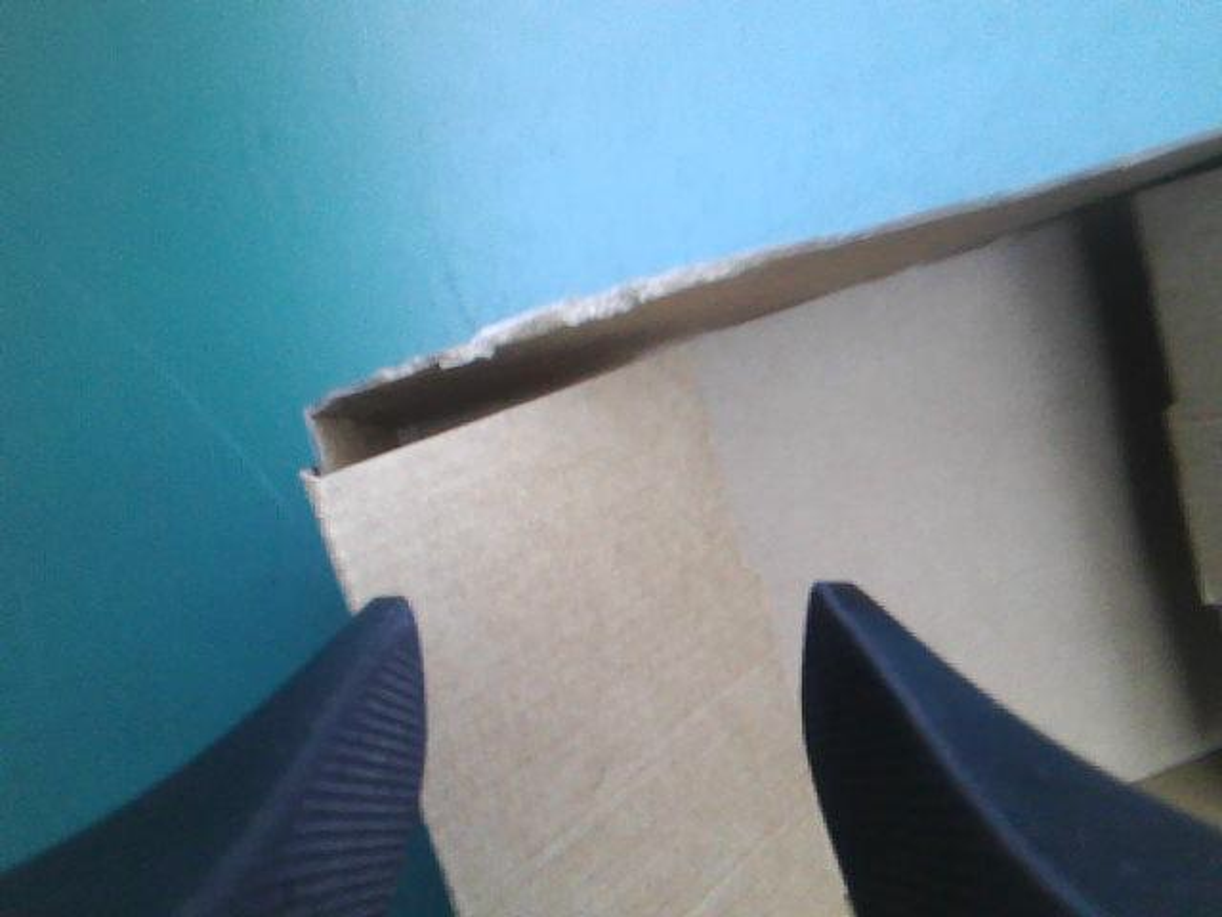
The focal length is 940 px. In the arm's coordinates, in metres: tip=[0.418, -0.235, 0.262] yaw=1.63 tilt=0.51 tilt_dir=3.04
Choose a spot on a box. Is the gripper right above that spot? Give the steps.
Box: at (1012, 463)
Where the gripper would land: (563, 592)
Offset right in the picture ≈ 0.146 m
Offset up in the picture ≈ 0.036 m
Picture right, in the arm's axes = (cos(yaw), sin(yaw)) = (cos(1.63), sin(1.63)) = (-0.059, 0.998)
Picture up, in the arm's axes = (-sin(yaw), cos(yaw)) = (-0.998, -0.059)
Move = offset right * picture right + offset up * picture up = 0.146 * (-0.059, 0.998) + 0.036 * (-0.998, -0.059) = (-0.045, 0.144) m
Target = tip + move = (0.418, -0.235) + (-0.045, 0.144) = (0.373, -0.091) m
Distance to move = sqrt((-0.045)^2 + 0.144^2) = 0.151 m
Lined up (within 0.02 m)? 0.151 >= 0.02, so no
